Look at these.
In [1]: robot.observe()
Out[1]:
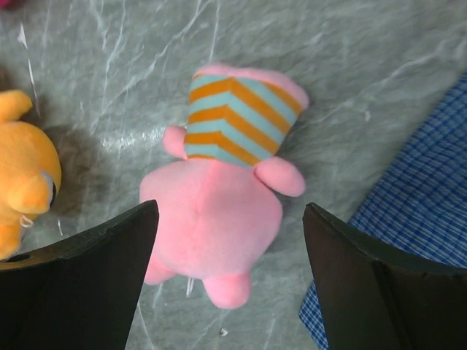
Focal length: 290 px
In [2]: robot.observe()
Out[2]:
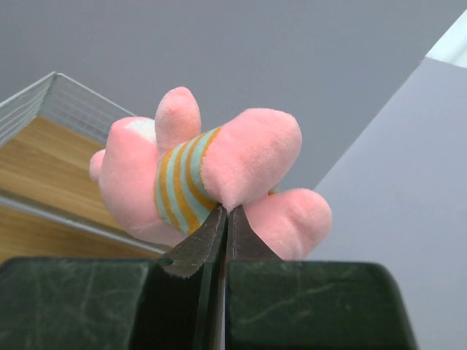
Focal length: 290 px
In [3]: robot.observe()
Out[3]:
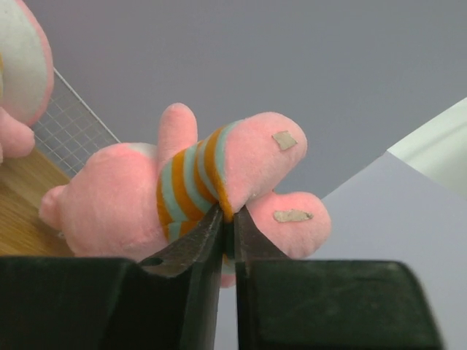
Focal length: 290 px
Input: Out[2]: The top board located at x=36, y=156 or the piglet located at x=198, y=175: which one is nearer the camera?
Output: The piglet
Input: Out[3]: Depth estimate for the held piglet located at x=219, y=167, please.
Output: 135 millimeters
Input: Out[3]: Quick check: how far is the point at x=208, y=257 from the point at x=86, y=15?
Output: 317 millimeters
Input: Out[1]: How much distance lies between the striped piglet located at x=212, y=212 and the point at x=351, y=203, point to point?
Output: 142 millimeters
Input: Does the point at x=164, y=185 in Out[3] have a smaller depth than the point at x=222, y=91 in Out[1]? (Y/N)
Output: Y
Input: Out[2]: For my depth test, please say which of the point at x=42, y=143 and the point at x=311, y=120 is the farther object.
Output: The point at x=311, y=120
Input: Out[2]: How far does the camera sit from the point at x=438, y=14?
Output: 536 millimeters
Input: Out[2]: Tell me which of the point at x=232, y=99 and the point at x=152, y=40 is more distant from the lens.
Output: The point at x=232, y=99
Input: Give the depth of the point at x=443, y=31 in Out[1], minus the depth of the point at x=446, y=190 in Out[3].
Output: -258 millimeters
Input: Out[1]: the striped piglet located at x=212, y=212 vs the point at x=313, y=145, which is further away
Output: The point at x=313, y=145
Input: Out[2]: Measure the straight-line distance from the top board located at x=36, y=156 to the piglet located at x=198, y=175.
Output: 288 millimeters
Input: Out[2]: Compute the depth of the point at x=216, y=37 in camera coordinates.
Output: 450 millimeters
